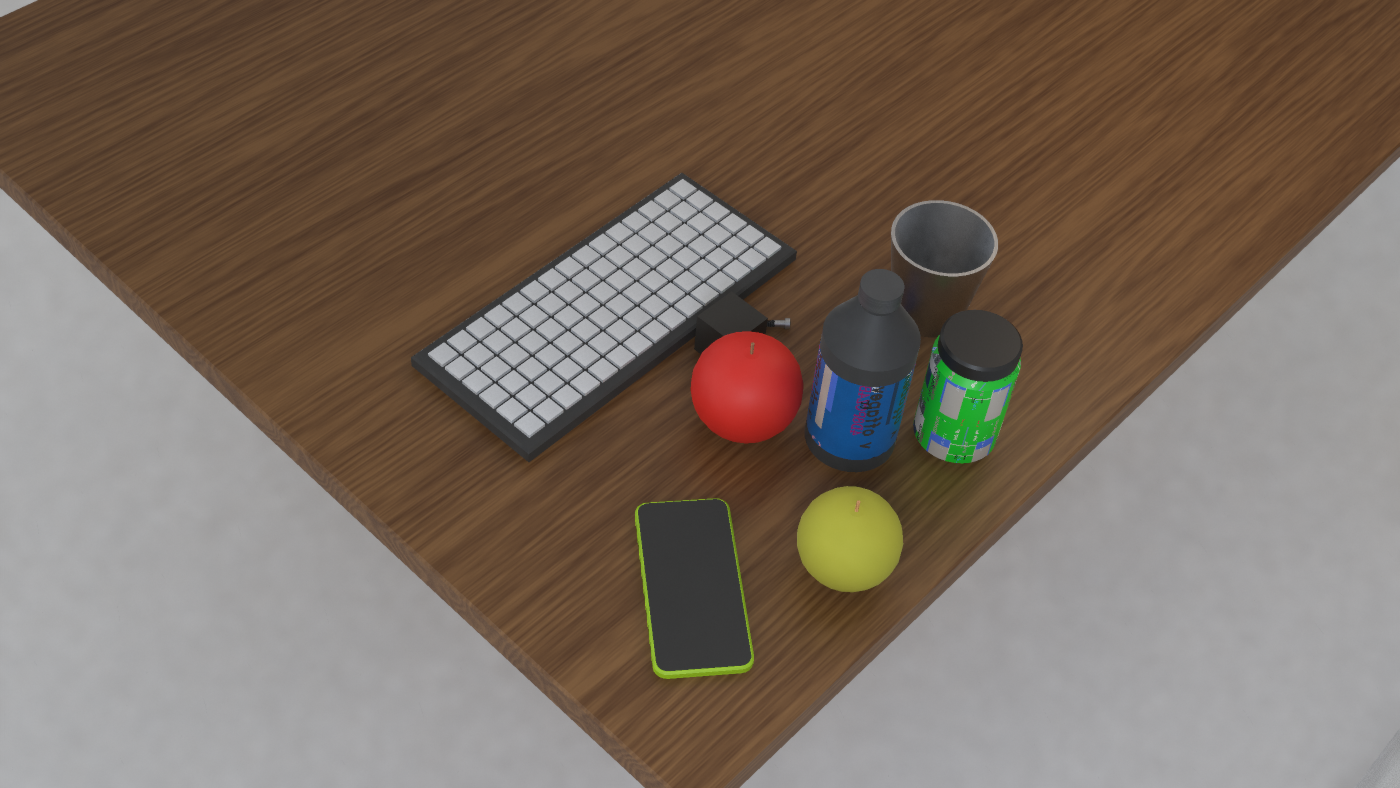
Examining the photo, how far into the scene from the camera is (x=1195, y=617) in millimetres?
1890

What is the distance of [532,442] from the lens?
1186mm

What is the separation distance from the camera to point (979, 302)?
1.325 meters

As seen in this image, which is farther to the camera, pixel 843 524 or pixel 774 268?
pixel 774 268

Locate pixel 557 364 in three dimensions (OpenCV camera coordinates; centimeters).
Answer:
(-10.8, -2.2, 123.6)

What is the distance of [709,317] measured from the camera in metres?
1.244

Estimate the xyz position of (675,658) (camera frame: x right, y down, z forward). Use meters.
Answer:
(-0.016, 0.177, 1.085)

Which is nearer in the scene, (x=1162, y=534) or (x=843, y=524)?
(x=843, y=524)

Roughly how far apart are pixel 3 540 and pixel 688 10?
39.21 inches

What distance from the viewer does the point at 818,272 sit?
1.336 meters

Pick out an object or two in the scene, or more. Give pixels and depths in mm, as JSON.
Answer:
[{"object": "keyboard", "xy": [600, 315], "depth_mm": 1267}, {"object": "bottle", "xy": [862, 376], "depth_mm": 1123}]

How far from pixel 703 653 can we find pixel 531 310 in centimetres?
32.6

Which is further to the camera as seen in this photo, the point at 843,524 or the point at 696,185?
the point at 696,185

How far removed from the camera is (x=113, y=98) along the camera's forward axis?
1417mm

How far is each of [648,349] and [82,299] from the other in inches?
44.77

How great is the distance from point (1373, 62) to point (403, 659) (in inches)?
46.16

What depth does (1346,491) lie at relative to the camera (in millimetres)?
2024

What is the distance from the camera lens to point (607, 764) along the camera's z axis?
1723 millimetres
